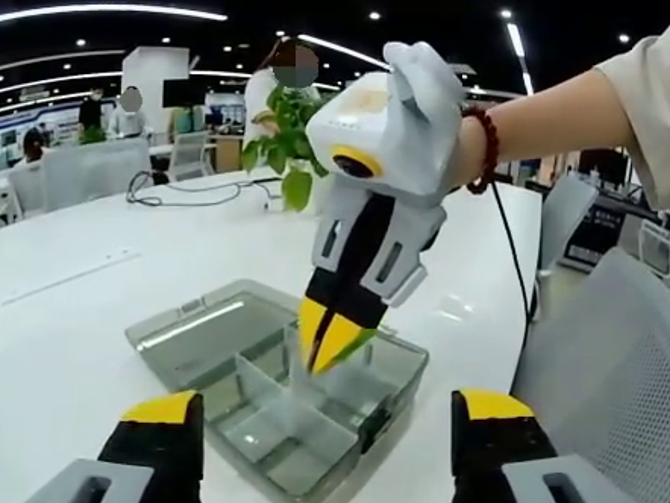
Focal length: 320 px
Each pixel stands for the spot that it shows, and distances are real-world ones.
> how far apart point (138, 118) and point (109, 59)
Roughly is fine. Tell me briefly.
Approximately 2.42 meters.
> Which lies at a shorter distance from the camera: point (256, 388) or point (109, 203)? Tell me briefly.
Point (256, 388) is nearer the lens.
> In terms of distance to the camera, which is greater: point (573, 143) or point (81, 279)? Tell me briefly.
Point (81, 279) is further away.
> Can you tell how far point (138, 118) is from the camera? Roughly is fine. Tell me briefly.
Point (138, 118) sits about 3.29 meters away.
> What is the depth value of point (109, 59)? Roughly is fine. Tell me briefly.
I'd say 3.91 meters.
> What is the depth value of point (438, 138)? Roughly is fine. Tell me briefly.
Somewhere near 0.15 meters.
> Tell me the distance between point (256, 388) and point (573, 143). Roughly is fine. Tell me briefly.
It's about 0.30 meters.
